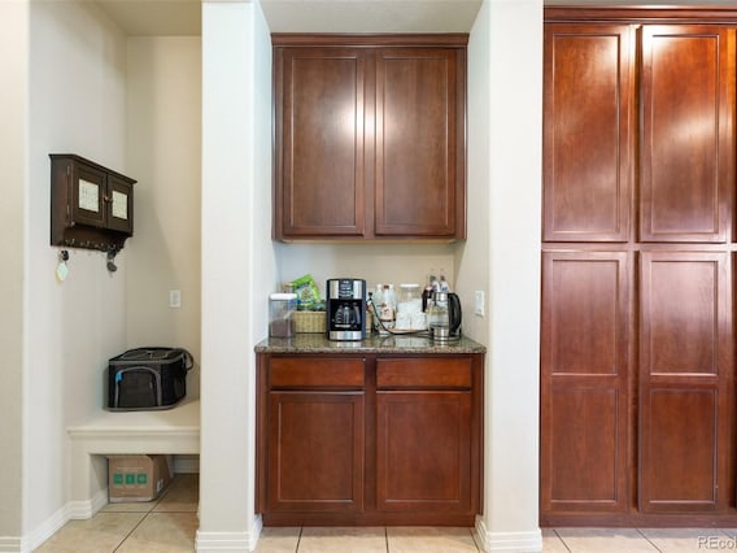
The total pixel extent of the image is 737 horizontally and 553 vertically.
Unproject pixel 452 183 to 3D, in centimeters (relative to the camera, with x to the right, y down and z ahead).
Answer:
(47, -52, 246)

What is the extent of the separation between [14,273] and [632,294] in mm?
2912

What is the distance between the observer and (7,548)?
195 cm

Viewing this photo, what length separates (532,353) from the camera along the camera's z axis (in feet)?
6.73

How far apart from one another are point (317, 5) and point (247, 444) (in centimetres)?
216

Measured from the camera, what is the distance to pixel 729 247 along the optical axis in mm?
2173

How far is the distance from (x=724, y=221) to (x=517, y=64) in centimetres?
129

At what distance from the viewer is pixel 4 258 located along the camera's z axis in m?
1.96

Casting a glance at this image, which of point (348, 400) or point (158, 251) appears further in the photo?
point (158, 251)

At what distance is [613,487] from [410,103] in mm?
2258

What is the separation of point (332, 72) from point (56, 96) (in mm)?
1410

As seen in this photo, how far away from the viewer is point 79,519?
7.39 ft

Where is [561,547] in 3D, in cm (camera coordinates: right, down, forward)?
(92, 129, 208)

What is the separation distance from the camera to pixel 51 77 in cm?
213

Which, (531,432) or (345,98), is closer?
(531,432)

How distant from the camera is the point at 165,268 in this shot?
2778mm

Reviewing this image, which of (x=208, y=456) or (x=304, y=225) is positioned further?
(x=304, y=225)

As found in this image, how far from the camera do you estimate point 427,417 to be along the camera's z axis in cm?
216

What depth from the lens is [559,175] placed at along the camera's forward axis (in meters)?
2.16

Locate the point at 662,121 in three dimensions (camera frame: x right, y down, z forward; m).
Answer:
(1.46, -0.77, 2.17)

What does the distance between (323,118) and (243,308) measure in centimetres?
117
